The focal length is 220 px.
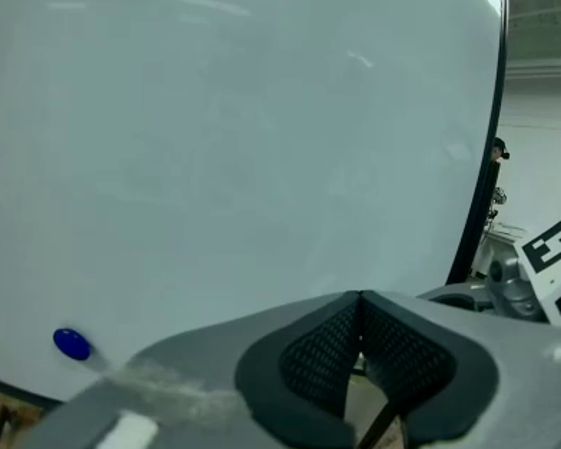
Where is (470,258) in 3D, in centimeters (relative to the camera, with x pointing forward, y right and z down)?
(23.2, 25.9, 6.2)

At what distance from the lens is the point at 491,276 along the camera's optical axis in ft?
0.40

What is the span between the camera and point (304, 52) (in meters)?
0.11

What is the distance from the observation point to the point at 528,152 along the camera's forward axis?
1.15 meters

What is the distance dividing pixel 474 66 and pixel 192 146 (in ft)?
0.93

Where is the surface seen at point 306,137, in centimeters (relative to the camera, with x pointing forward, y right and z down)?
(13.3, 1.5, -5.6)

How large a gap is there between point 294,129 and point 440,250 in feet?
0.75

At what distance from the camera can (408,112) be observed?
5.62 inches

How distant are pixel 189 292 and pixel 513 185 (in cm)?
269.8

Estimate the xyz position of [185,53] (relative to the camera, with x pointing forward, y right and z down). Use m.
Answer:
(0.098, -0.059, -0.087)

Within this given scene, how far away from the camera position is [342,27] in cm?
10.7

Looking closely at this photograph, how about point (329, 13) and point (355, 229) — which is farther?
point (355, 229)

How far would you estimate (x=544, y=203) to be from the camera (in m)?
1.10

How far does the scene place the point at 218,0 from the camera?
8.8 cm

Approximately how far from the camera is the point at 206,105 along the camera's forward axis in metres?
0.11

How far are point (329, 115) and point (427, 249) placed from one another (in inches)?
7.48

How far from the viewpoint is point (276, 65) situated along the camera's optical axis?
0.11m

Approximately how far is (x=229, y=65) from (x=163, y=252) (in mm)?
116

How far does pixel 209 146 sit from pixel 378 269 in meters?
0.18

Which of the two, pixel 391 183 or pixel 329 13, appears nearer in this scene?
pixel 329 13

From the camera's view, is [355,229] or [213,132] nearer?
[213,132]
